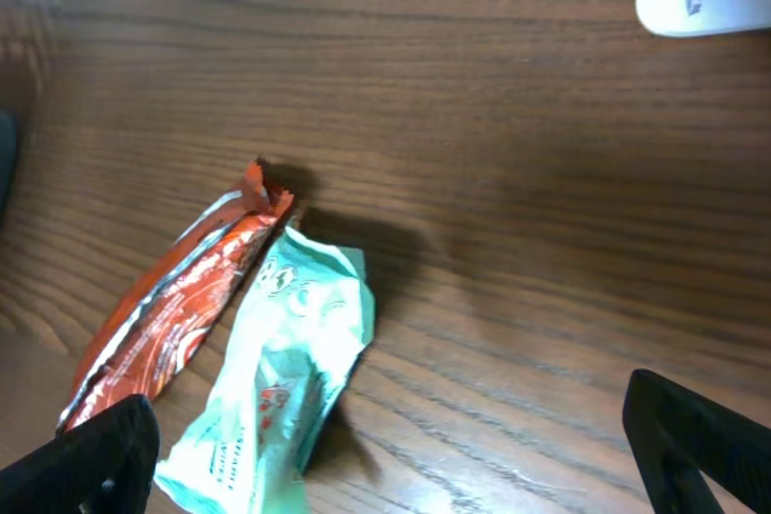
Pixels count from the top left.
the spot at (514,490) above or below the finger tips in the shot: below
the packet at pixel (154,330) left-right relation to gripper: left
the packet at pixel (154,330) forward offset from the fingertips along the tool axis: 10.3 cm
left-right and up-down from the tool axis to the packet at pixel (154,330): left 10.1 cm, down 4.6 cm
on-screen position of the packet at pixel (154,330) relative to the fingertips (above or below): above
